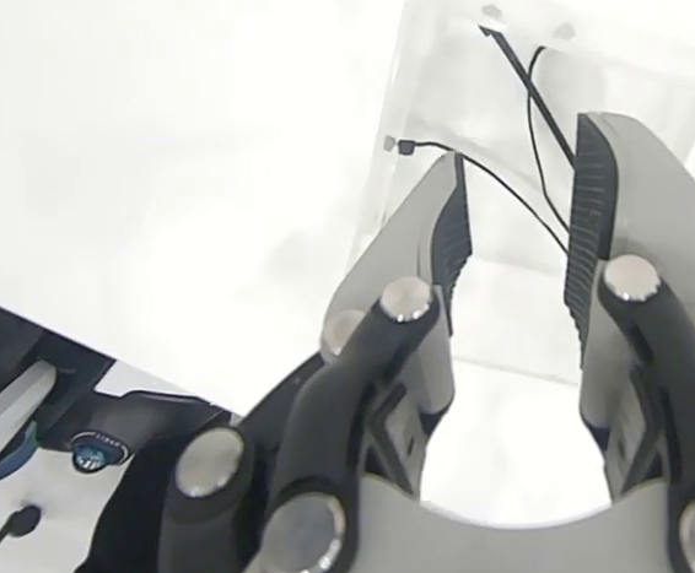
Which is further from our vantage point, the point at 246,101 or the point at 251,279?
the point at 251,279

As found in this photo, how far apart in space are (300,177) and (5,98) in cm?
8.3

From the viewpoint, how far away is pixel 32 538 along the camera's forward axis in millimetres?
1806

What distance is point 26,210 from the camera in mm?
211

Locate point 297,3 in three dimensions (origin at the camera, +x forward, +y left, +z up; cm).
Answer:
(14.3, 1.4, 7.6)

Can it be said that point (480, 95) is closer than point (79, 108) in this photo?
Yes

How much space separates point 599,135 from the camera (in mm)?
98

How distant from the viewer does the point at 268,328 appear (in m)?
0.224

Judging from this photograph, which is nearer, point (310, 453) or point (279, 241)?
point (310, 453)

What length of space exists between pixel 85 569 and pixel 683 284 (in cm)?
96.3

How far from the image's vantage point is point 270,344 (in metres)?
0.229

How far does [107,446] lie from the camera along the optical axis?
83.4 cm

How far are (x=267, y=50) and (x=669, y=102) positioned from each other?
0.116 metres

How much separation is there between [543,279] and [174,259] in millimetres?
124

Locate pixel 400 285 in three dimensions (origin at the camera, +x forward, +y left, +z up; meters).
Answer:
(0.093, -0.009, 0.001)

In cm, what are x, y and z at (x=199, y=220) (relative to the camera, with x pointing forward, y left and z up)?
(19.9, 4.5, 2.4)

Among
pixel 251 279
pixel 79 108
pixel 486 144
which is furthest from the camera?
pixel 251 279

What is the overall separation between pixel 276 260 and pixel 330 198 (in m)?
0.033

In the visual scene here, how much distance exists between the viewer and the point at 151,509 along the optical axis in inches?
35.59

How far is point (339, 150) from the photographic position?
0.169 m

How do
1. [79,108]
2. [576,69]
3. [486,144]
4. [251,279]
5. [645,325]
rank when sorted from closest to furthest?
[645,325]
[576,69]
[486,144]
[79,108]
[251,279]

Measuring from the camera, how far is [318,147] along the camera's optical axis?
0.171 metres

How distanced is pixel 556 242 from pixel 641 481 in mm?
112
